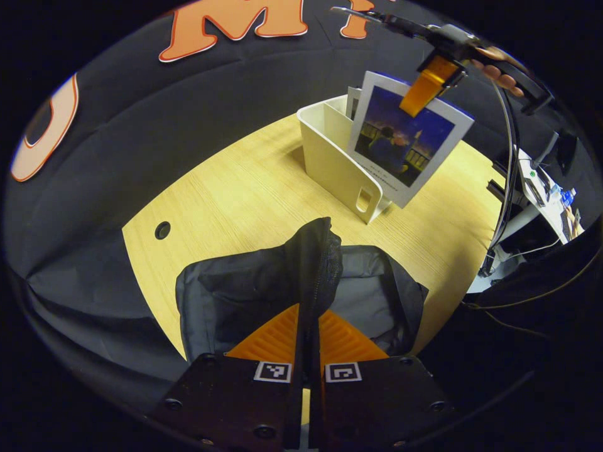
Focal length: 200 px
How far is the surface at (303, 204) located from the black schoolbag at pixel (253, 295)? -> Roughly 0.258 meters in a straight line.
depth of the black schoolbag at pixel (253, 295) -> The black schoolbag at pixel (253, 295) sits about 0.342 meters away.
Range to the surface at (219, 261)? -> Roughly 0.371 meters.
